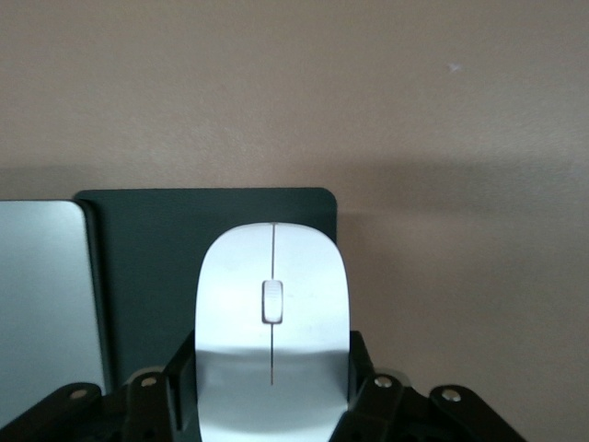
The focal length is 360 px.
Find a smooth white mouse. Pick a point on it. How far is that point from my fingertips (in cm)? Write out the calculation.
Where the fingertips would meet: at (275, 359), depth ≈ 16.4 cm
Smooth white mouse: at (272, 322), depth ≈ 12.8 cm
Ahead = object depth − fingertip depth = 12.8 − 16.4 = -3.6 cm
Right of the fingertips ≈ 0.1 cm
Down from the fingertips ≈ -2.7 cm
Total distance = √(ahead² + right² + down²) = √((-3.6)² + 0.1² + (-2.7)²) = 4.5 cm
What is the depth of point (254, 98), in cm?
20.1
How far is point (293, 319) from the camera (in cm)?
12.9
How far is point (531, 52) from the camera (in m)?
0.19
